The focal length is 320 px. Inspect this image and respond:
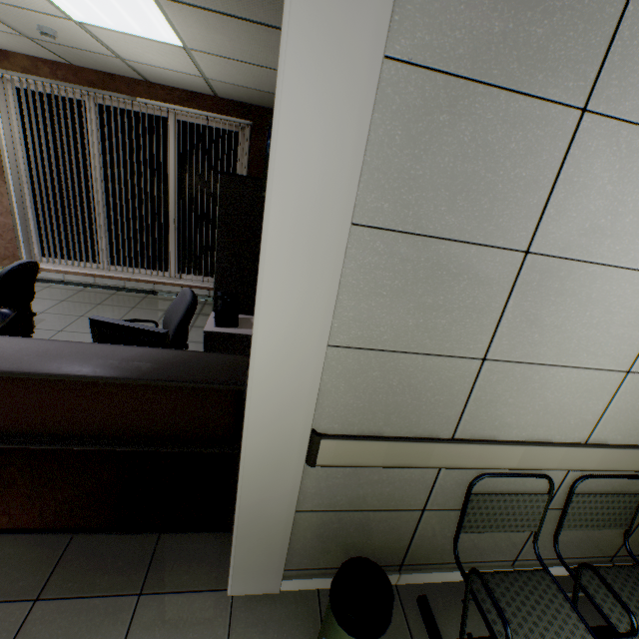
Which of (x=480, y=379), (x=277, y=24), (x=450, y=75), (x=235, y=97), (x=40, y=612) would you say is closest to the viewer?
(x=450, y=75)

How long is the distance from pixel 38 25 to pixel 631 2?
493 cm

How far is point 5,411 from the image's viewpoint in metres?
1.62

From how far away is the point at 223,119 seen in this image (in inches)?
198

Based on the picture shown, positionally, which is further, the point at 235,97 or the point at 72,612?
the point at 235,97

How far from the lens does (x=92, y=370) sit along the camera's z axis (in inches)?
61.9

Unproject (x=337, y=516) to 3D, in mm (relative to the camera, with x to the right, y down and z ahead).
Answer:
(100, 1067, 1729)

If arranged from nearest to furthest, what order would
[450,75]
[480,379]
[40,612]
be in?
1. [450,75]
2. [480,379]
3. [40,612]

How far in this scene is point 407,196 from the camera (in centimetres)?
112

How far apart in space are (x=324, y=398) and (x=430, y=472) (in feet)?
2.56

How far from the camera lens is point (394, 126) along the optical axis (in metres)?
1.03

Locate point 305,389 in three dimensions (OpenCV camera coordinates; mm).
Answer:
(-61, 296, 1346)

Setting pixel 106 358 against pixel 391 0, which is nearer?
pixel 391 0

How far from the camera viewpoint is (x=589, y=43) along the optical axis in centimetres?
101

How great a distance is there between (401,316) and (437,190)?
0.48 metres

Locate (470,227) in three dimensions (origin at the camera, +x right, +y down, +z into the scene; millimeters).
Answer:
(566, -346, 1196)

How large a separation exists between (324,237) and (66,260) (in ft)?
20.8

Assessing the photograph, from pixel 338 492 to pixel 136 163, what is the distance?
19.8 ft

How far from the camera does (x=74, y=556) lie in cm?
187

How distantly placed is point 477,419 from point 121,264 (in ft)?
20.1

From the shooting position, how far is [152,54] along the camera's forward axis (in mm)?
3562

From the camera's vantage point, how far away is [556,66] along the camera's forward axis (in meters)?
1.03
